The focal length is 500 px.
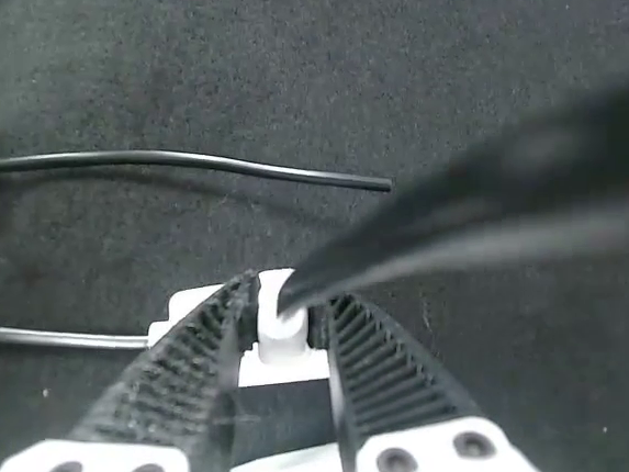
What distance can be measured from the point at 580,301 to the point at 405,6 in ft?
0.394

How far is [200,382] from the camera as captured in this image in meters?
0.092

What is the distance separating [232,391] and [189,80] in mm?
117

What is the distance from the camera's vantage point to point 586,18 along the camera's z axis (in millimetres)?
182

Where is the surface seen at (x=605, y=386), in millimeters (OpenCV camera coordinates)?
(90, 47, 155)

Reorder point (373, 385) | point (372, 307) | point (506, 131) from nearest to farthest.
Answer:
1. point (373, 385)
2. point (372, 307)
3. point (506, 131)

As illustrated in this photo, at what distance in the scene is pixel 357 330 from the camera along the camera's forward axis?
0.111 metres

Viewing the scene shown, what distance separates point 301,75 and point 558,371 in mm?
129

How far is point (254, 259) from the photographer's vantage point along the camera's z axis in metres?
0.162

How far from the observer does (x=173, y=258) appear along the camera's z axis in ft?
0.532

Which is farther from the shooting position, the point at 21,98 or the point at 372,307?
the point at 21,98

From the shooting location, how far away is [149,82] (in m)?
0.175

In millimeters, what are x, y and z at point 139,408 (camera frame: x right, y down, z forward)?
(-30, 29, 86)

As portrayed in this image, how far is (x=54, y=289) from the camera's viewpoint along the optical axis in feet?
0.523

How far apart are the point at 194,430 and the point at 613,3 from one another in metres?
0.204

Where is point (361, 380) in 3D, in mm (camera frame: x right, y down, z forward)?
(9, 27, 94)

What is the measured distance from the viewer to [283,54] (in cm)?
17.8

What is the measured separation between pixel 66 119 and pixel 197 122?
0.044 metres

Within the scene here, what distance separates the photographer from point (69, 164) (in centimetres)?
16.8

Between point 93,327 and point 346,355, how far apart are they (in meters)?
0.093

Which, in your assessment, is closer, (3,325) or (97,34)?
(3,325)

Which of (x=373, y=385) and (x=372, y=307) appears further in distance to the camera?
(x=372, y=307)

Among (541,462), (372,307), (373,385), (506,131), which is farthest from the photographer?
(506,131)
